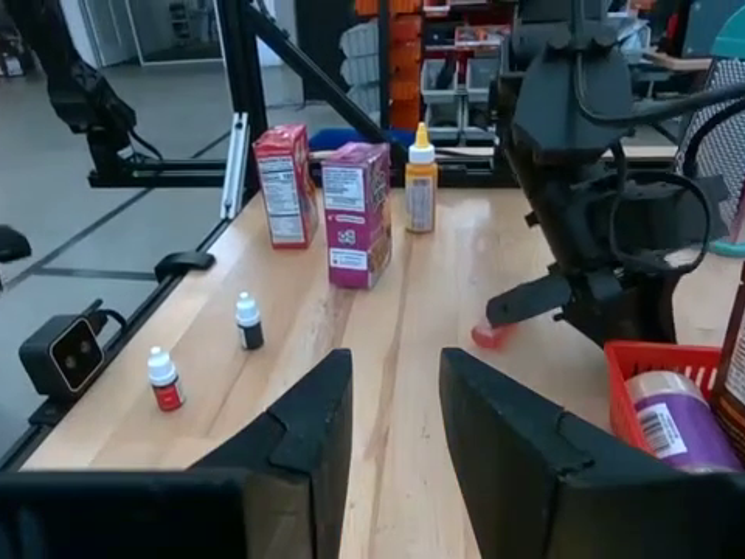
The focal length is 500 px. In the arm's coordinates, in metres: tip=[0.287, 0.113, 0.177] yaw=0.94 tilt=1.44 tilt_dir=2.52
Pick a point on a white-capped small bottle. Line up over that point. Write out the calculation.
White-capped small bottle: at (247, 311)
Where the gripper would land: below the picture
Gap right in the picture ≈ -0.102 m
Gap up in the picture ≈ 0.253 m
Picture right, in the arm's axes = (cos(yaw), sin(yaw)) = (cos(0.94), sin(0.94)) = (0.590, 0.808)
Picture up, in the arm's axes = (-sin(yaw), cos(yaw)) = (-0.808, 0.590)
Move = gap right * picture right + gap up * picture up = -0.102 * (0.590, 0.808) + 0.253 * (-0.808, 0.590) = (-0.265, 0.067) m
Goal = tip + move = (0.287, 0.113) + (-0.265, 0.067) = (0.022, 0.180) m
Distance to move = sqrt((-0.265)^2 + 0.067^2) = 0.273 m
Lined up to begin with (within 0.02 m)? 0.273 >= 0.02, so no
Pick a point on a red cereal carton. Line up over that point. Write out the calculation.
Red cereal carton: at (278, 148)
Where the gripper would land: below the picture
Gap right in the picture ≈ -0.082 m
Gap up in the picture ≈ 0.419 m
Picture right, in the arm's axes = (cos(yaw), sin(yaw)) = (cos(0.94), sin(0.94)) = (0.590, 0.808)
Picture up, in the arm's axes = (-sin(yaw), cos(yaw)) = (-0.808, 0.590)
Move = gap right * picture right + gap up * picture up = -0.082 * (0.590, 0.808) + 0.419 * (-0.808, 0.590) = (-0.387, 0.181) m
Goal = tip + move = (0.287, 0.113) + (-0.387, 0.181) = (-0.100, 0.294) m
Distance to move = sqrt((-0.387)^2 + 0.181^2) = 0.427 m
Lined up to begin with (within 0.02 m)? 0.427 >= 0.02, so no
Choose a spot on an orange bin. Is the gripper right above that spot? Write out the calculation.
Orange bin: at (634, 357)
Where the gripper would land: below the picture
Gap right in the picture ≈ 0.151 m
Gap up in the picture ≈ 0.155 m
Picture right, in the arm's axes = (cos(yaw), sin(yaw)) = (cos(0.94), sin(0.94)) = (0.590, 0.808)
Picture up, in the arm's axes = (-sin(yaw), cos(yaw)) = (-0.808, 0.590)
Move = gap right * picture right + gap up * picture up = 0.151 * (0.590, 0.808) + 0.155 * (-0.808, 0.590) = (-0.036, 0.213) m
Goal = tip + move = (0.287, 0.113) + (-0.036, 0.213) = (0.251, 0.326) m
Distance to move = sqrt((-0.036)^2 + 0.213^2) = 0.216 m
Lined up (within 0.02 m)? 0.216 >= 0.02, so no
